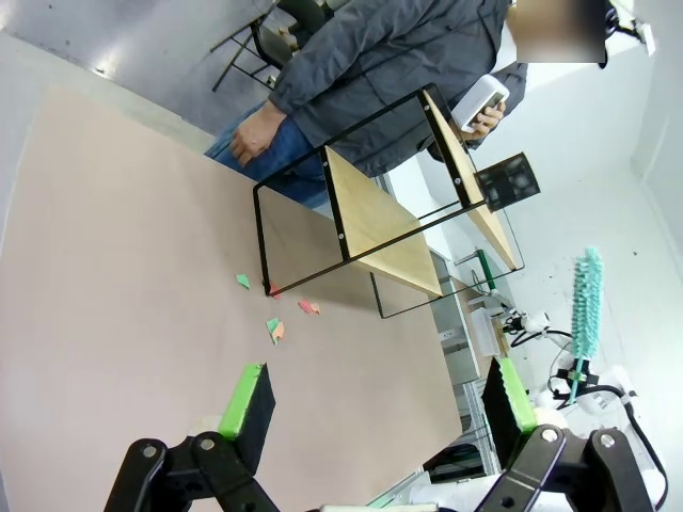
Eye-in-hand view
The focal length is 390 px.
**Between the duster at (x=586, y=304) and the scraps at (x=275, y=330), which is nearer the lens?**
Going with the scraps.

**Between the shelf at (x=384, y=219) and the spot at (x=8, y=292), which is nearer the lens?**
Going with the spot at (x=8, y=292).

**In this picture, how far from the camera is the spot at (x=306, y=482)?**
Close to 50.5 cm.

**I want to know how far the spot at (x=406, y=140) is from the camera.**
About 81.6 cm from the camera.

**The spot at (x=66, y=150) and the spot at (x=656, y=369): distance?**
384.5 cm

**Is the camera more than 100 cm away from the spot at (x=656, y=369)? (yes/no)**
yes

